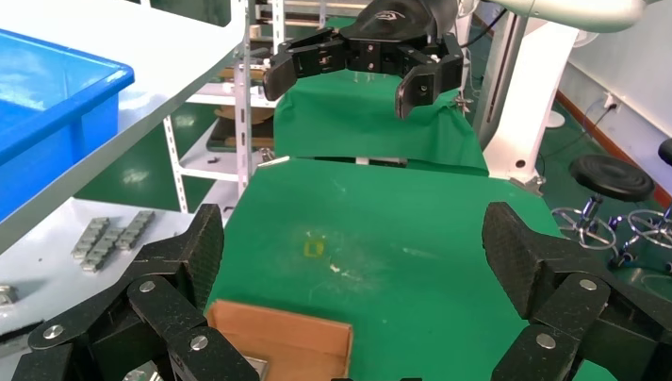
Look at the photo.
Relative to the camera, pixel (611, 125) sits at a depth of two hundred eighty-three centimetres.
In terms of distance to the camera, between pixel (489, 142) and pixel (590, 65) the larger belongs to pixel (590, 65).
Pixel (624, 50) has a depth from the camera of two hundred seventy-five centimetres.
